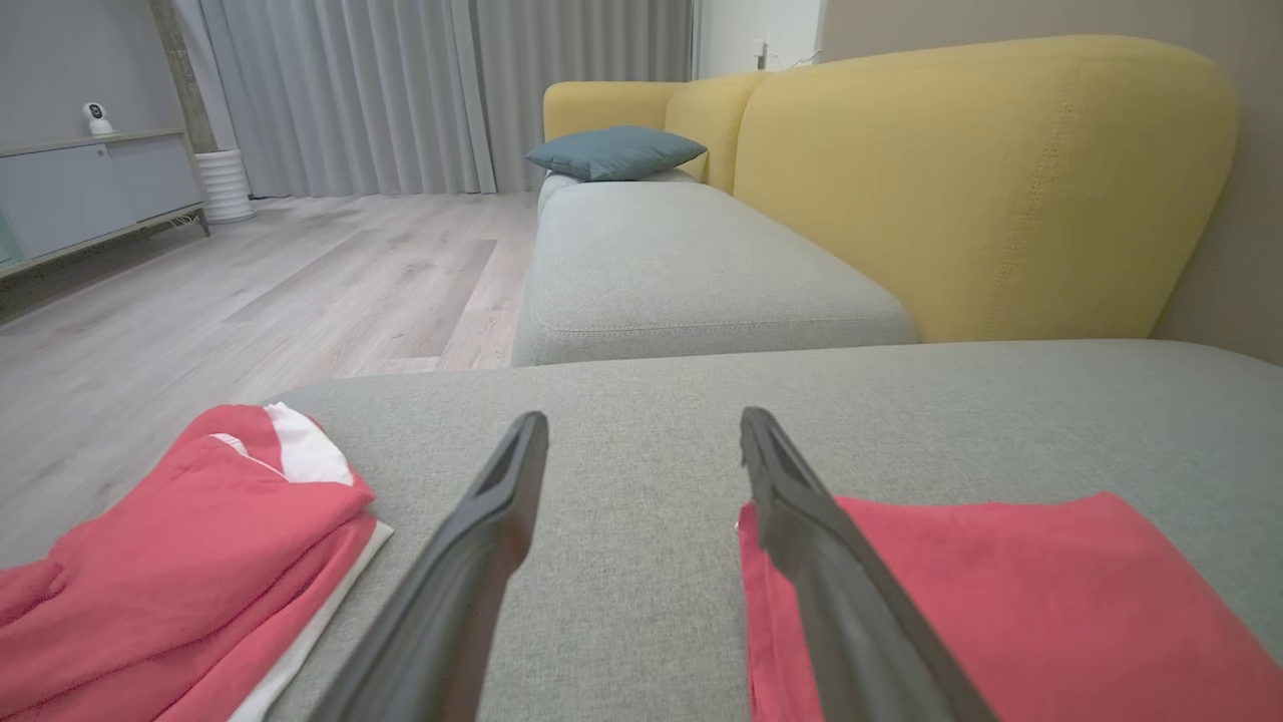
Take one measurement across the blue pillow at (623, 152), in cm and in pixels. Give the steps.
Actual size: about 65.5 cm
Opposite edges: (526, 155), (706, 150)
Size in pixels = sqrt((706 - 526)^2 + (155 - 150)^2) = 180 px
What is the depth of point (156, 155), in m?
2.056
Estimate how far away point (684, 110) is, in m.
2.150
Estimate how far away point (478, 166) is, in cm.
339.7
